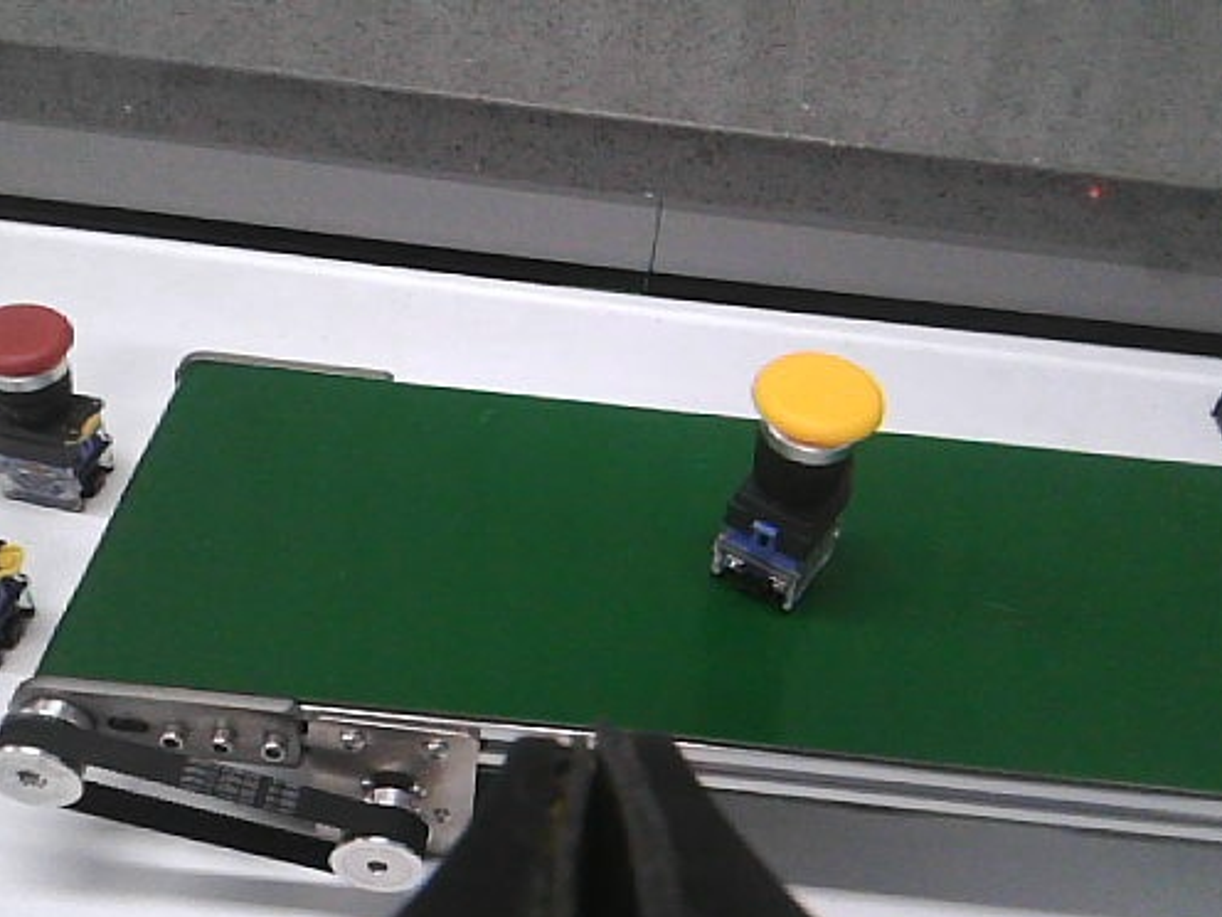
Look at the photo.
**Question:** Teleop here, how wide is the yellow button at (821, 400) so I can set the jaws?
(a) 36 mm (b) 5 mm (c) 10 mm (d) 19 mm
**Answer:** a

**Question:** which of the red button at (16, 338) and the yellow button at (821, 400) does the camera see from farther away
(a) the red button (b) the yellow button
**Answer:** a

